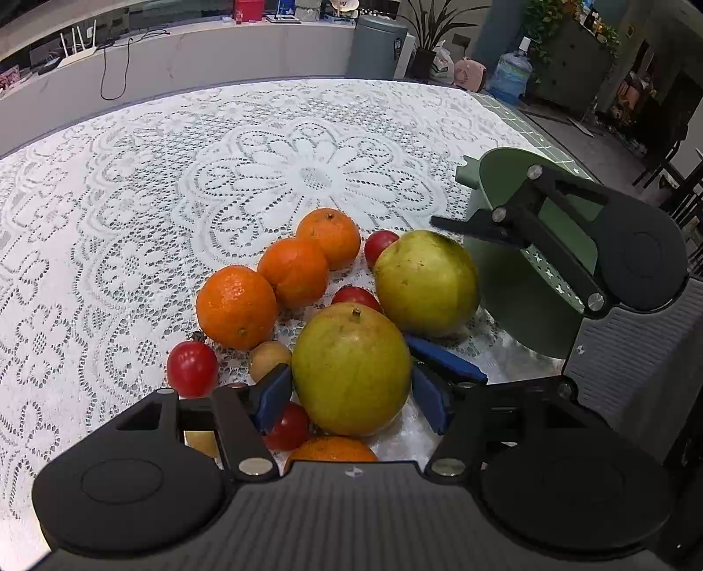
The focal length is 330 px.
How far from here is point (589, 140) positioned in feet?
7.354

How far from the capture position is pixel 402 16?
1.433m

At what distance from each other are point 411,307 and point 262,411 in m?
0.107

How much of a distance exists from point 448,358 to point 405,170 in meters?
0.235

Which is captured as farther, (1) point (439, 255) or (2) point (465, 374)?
(1) point (439, 255)

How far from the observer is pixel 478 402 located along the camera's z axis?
8.9cm

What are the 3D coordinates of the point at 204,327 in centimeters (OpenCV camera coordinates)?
(-8.1, 1.8, 16.5)

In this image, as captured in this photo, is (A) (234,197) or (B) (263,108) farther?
(B) (263,108)

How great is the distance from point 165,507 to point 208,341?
15.7 centimetres

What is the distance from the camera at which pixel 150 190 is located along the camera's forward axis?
0.824ft

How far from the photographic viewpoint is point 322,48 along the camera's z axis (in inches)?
53.09

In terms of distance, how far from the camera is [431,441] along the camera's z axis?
0.594 ft

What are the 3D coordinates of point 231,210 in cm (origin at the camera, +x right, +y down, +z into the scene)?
(-10.0, -6.9, 25.2)

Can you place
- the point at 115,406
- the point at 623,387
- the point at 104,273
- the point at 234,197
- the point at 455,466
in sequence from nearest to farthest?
the point at 455,466 → the point at 623,387 → the point at 115,406 → the point at 104,273 → the point at 234,197

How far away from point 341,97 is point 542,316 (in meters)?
0.413

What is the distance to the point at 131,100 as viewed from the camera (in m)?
1.080

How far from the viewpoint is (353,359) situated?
12.4 centimetres
